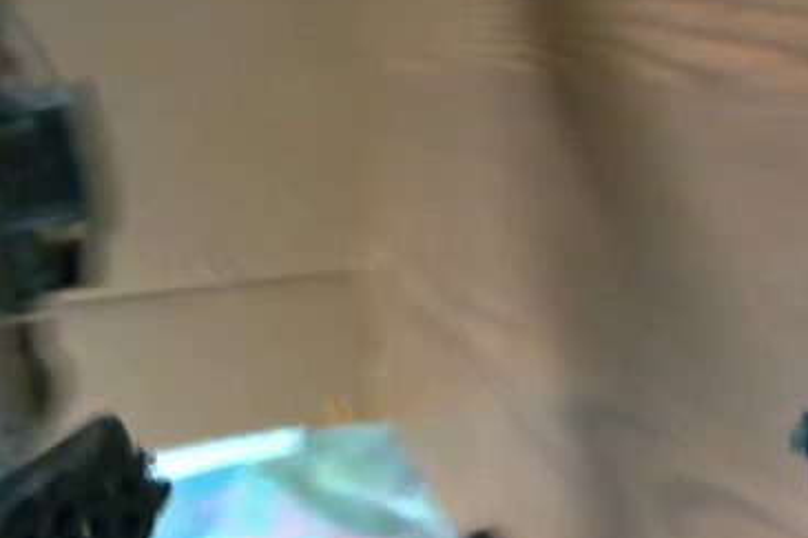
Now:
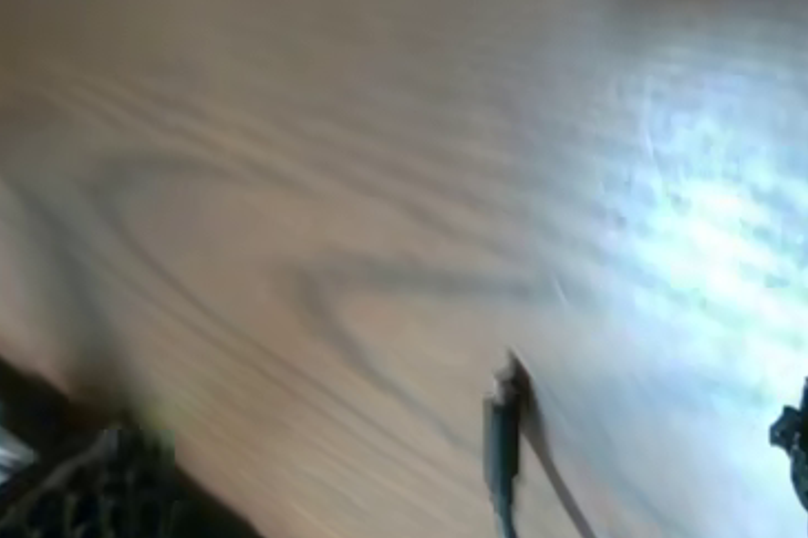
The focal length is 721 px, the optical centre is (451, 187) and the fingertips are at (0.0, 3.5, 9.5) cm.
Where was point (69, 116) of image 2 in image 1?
[659, 437]
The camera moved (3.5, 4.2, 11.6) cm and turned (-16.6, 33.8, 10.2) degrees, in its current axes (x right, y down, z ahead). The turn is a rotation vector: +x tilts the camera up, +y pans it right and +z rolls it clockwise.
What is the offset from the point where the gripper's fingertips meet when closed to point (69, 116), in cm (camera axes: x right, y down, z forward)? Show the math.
Same point in image 1: (659, 437)
Lens distortion: small
Without the rotation = (659, 437) rotated by (16.6, -33.8, -10.2) degrees = (242, 214)
Shift in x = 242 - 69 = 173 px
Pixels from centre = 242 - 451 = -209 px
Depth = (focal length * move right - pixels from centre * move ahead) / shift = (721 * 3.5 - (-209) * 11.6) / 173 = (2523.5 - (-2424.4)) / 173 = 4947.9 / 173 = 28.6 cm
Right of the camera = (x - centre x) * depth / focal length = (69 - 451) * 28.6 / 721 = -15.2 cm
Down from the camera = (y - centre y) * depth / focal length = (116 - 187) * 28.6 / 721 = -2.8 cm
From the fingertips = (right, down, depth) - fingertips = (-15.2, -2.8, 28.6) - (0.0, 3.5, 9.5) = (-15.2, -6.3, 19.1) cm
Between the fingers? no
